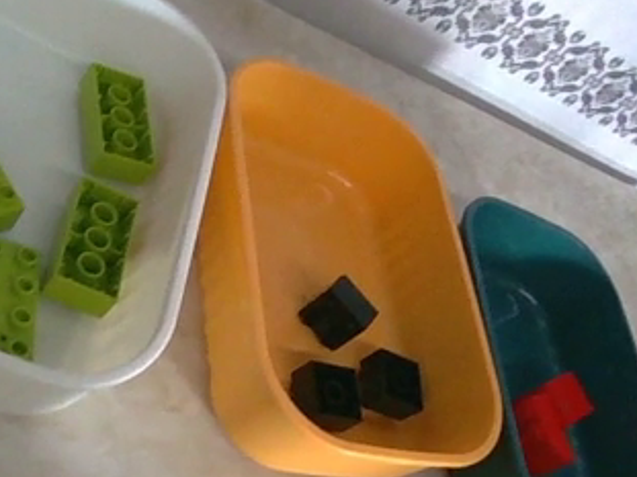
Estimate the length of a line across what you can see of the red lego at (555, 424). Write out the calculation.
Physical size ≈ 5.2 cm
Endpoints: (539, 388), (572, 463)
Apparent size = sqrt((572 - 539)^2 + (463 - 388)^2) = 82 px
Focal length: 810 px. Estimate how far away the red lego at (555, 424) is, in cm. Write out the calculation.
Distance from the camera = focal length * physical size / apparent size = 810 * 5.2 / 82 = 51.4 cm
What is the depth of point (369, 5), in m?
0.675
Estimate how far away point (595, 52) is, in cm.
75.4
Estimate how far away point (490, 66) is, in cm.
75.2
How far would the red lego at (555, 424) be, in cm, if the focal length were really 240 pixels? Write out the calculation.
Distance from the camera = focal length * physical size / apparent size = 240 * 5.2 / 82 = 15.2 cm
